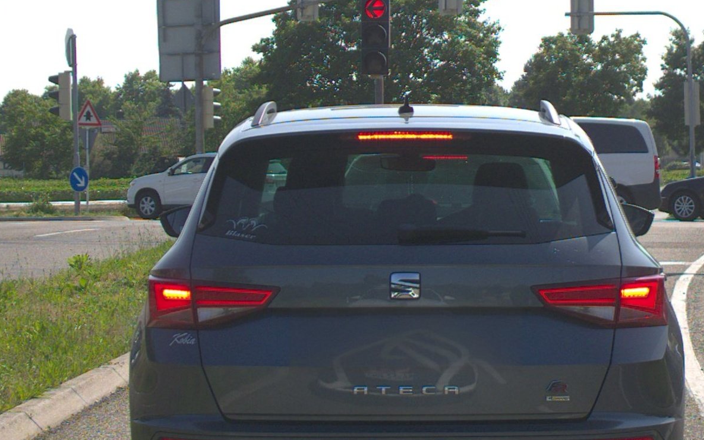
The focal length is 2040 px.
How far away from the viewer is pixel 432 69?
2893 inches

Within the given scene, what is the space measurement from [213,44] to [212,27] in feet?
1.63

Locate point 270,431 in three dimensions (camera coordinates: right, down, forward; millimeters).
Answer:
(-243, 627, 6102)

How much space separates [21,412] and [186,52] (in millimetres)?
45235

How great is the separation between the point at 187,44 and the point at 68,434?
45417 millimetres

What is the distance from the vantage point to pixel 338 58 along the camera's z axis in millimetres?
69359

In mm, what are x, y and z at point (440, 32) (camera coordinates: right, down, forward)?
(3048, -6390, 69858)

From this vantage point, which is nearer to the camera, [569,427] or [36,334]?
[569,427]

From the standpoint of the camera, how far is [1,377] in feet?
35.7

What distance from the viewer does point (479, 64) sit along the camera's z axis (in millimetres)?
69553

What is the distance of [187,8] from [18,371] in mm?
44327

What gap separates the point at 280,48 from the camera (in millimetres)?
71600

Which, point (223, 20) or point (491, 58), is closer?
point (223, 20)

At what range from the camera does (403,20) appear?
228 ft

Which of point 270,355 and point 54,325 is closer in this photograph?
point 270,355

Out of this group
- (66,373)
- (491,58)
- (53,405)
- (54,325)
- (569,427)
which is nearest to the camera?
(569,427)

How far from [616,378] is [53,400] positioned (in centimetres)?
524

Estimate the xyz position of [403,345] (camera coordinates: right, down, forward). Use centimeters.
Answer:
(15, 37, 605)

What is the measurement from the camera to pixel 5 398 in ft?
33.6

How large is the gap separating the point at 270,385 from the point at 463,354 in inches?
22.9

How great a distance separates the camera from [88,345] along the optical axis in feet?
41.7

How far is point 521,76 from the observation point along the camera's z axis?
237 ft

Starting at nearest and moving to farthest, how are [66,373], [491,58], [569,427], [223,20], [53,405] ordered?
[569,427], [53,405], [66,373], [223,20], [491,58]
